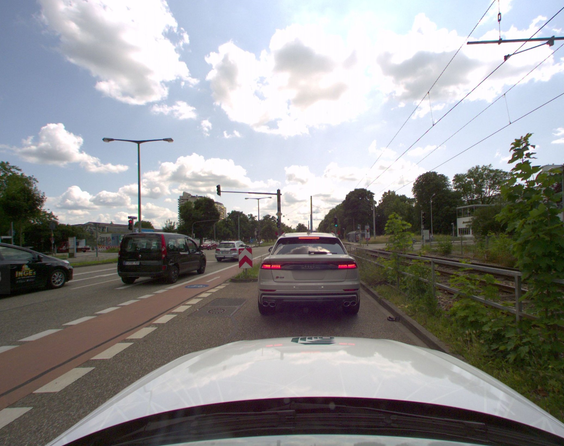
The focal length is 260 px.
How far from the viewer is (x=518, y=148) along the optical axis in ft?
8.99

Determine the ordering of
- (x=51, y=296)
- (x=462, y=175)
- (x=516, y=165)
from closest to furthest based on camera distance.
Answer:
(x=516, y=165) → (x=51, y=296) → (x=462, y=175)

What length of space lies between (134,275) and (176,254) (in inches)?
56.7

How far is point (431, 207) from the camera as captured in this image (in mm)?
63449

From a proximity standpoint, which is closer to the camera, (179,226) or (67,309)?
(67,309)

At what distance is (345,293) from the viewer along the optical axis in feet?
14.6

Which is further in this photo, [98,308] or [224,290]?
[224,290]

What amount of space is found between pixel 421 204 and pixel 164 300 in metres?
75.1

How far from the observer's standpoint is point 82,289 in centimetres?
905

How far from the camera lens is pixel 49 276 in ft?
29.4

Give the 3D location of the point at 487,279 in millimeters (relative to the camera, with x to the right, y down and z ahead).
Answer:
(2720, 738, 3171)

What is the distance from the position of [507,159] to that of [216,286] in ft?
27.1

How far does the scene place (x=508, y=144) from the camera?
2.85 m

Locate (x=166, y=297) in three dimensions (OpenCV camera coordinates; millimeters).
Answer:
(-2973, 1939, 7135)

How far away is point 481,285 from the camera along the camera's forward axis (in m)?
3.29

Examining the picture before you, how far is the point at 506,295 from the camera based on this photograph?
5910mm

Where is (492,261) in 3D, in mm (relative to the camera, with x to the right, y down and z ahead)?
(11237, 2021, 12837)

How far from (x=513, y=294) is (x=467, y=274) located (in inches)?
143

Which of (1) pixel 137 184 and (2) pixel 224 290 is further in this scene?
(1) pixel 137 184

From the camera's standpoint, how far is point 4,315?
239 inches

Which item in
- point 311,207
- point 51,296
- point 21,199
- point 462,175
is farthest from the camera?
point 462,175

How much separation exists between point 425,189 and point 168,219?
65.0 meters

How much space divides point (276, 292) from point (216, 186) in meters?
19.6
